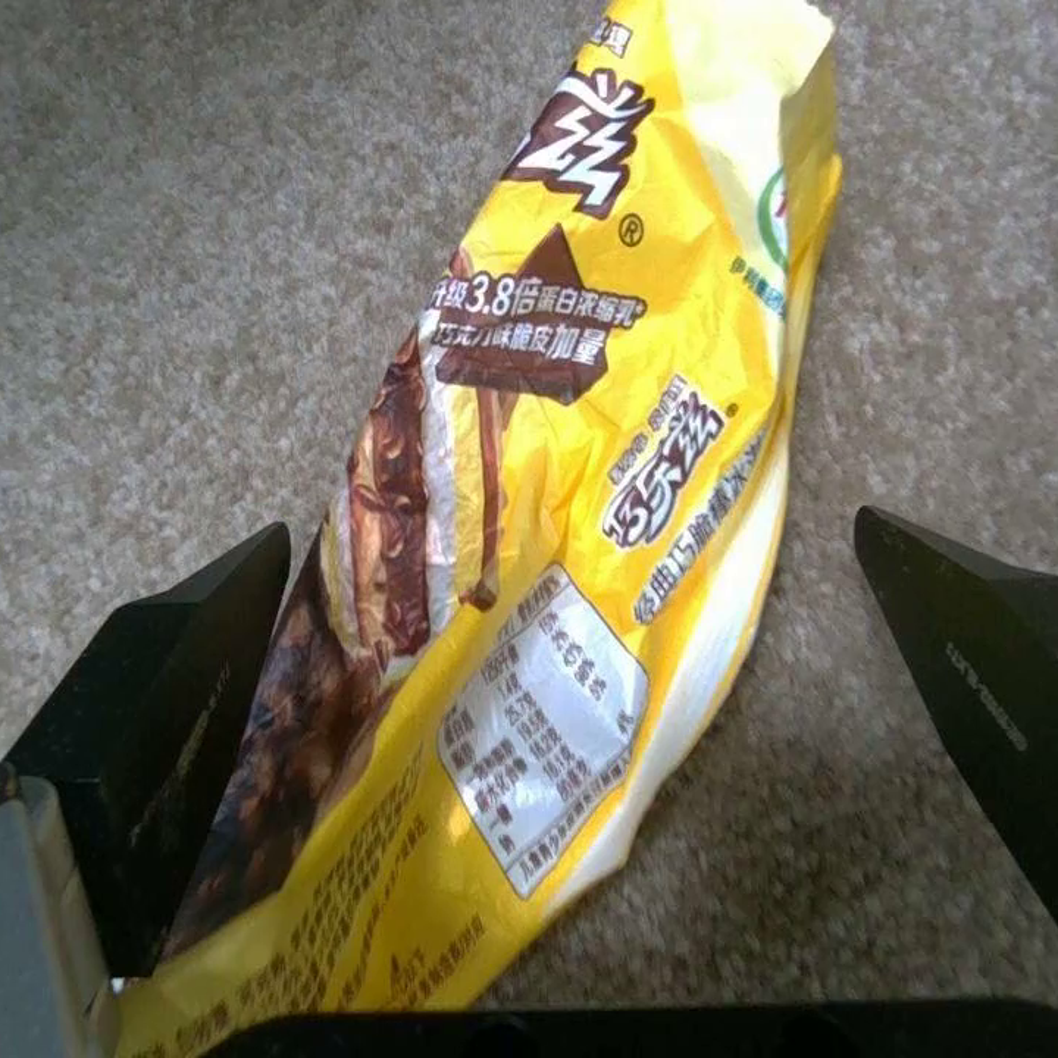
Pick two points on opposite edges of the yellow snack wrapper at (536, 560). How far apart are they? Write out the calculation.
Actual size ≈ 7.2 cm
Edge pixels: (348, 481), (748, 650)
Size in the image = √((748 − 348)² + (650 − 481)²) = 434 px
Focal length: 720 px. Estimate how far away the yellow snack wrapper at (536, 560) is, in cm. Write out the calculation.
Distance = focal length × actual size / size in the image = 720 × 7.2 / 434 = 11.9 cm
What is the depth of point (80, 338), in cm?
17.2
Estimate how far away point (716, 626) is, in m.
0.121
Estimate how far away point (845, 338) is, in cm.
15.0
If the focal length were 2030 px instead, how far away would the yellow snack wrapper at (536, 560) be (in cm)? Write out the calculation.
Distance = focal length × actual size / size in the image = 2030 × 7.2 / 434 = 33.7 cm
